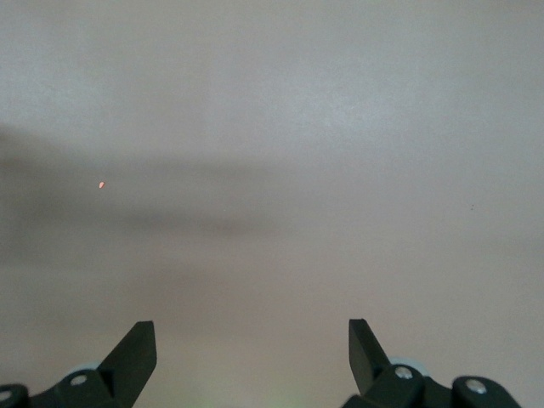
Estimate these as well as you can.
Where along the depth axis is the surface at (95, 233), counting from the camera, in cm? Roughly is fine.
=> around 59 cm
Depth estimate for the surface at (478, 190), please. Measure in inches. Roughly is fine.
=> around 22 in
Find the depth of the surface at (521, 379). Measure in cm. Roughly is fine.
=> around 62 cm
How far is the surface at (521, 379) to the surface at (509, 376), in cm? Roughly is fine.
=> around 2 cm
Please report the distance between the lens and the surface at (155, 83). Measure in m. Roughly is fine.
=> around 0.53 m
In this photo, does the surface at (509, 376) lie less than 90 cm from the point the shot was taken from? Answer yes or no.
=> yes
